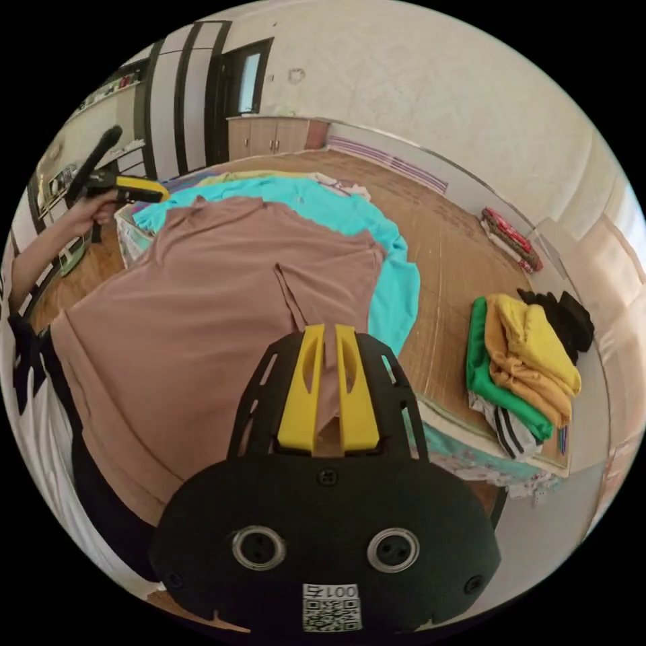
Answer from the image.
Query: Does point [366, 207] or point [326, 161] sit farther from the camera?
Result: point [326, 161]
Query: Does point [305, 221] or point [259, 394] sit farther from the camera?
Result: point [305, 221]
Query: Does point [390, 408] or point [260, 206] sit farther from the camera?
Result: point [260, 206]
Query: Please determine how far apart point [305, 221] and point [260, 206] are. In meters, please. Just the number.
Result: 0.136
Query: Estimate how far from the lens point [354, 403] is. In meters, please. Just the number.
Result: 0.071
